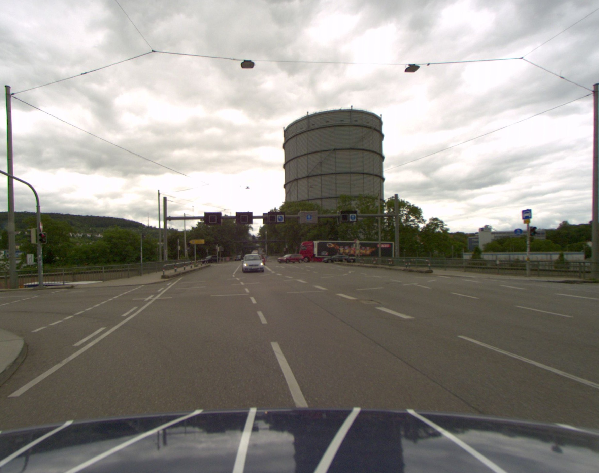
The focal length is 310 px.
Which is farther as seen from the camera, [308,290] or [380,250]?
[380,250]

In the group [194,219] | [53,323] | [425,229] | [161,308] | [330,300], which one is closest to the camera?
[53,323]

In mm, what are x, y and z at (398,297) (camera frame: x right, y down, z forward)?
(3427, 2224, 11568)

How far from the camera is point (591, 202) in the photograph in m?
21.8

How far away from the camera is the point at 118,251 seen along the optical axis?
5970 cm

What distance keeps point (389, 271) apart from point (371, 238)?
44.1m

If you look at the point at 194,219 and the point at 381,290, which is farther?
the point at 194,219

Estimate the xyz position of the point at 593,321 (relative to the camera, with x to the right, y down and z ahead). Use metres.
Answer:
(6.63, 2.00, 8.07)

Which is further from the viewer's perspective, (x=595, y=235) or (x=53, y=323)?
(x=595, y=235)

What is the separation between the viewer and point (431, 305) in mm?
9918

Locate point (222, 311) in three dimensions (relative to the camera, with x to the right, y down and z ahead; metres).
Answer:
(-2.40, 2.28, 8.96)

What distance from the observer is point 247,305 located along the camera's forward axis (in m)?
9.77

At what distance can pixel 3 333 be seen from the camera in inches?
251

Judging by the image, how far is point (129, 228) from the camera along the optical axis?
6095 cm

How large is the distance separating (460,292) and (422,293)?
1.81 meters

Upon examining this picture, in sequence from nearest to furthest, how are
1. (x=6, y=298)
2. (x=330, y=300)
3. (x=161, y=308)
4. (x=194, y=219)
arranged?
(x=161, y=308) → (x=330, y=300) → (x=6, y=298) → (x=194, y=219)

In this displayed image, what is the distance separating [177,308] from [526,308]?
10.4m

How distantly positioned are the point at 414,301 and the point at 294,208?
67.3 m

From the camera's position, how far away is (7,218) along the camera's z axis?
1520 centimetres

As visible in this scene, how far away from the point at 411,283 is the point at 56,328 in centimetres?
1564

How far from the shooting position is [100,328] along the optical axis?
6923 millimetres

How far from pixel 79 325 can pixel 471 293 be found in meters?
13.7

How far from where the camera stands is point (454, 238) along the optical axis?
2676 inches
